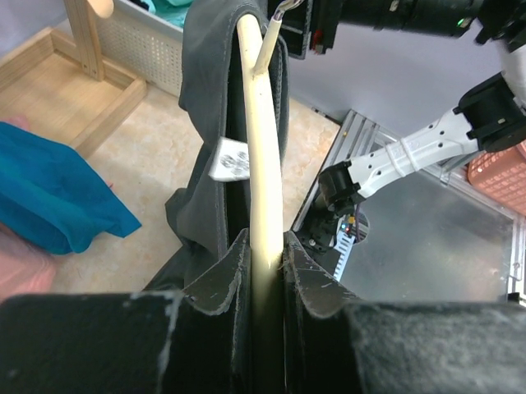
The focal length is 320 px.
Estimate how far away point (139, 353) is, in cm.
3.0
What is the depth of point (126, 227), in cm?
58.5
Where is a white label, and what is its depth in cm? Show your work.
Location: (231, 167)
Endpoints: (227, 181), (238, 142)
Apparent size = √((238 - 227)² + (181 - 142)²) = 41 px
Real size ≈ 2.3 cm
Distance from the camera = focal length × real size / apparent size = 320 × 2.3 / 41 = 18.0 cm
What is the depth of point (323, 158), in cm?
77.1
